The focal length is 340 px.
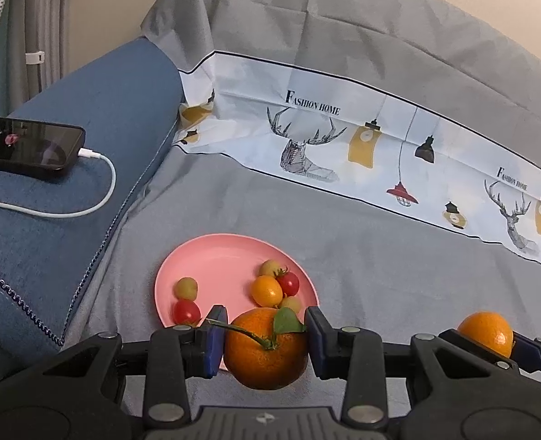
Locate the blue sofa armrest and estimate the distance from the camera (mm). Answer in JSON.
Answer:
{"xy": [49, 219], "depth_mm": 255}

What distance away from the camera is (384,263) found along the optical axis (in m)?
0.536

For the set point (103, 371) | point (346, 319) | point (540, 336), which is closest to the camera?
point (103, 371)

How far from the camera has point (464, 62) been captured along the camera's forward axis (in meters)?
0.653

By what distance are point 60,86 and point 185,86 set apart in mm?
260

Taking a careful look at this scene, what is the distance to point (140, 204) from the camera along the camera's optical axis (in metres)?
0.471

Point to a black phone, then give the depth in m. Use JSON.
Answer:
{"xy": [14, 148], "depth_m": 0.256}

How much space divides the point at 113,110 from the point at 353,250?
417 mm

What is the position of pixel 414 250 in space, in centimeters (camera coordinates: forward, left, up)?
(58.0, -26.2, -5.4)

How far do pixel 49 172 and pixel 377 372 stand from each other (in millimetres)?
307

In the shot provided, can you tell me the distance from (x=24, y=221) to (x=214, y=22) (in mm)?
562

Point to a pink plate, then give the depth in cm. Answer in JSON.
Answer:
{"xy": [222, 267], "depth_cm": 43.5}

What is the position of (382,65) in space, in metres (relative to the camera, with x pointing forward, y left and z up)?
(0.654, -0.241, 0.335)

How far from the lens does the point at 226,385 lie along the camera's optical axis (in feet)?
1.056

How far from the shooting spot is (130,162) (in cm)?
42.8

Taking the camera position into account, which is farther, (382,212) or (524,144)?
(524,144)

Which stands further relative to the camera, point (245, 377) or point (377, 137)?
point (377, 137)

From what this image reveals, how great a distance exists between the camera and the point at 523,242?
714 mm

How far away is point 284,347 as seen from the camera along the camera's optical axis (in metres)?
0.125

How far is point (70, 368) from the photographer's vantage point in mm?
76
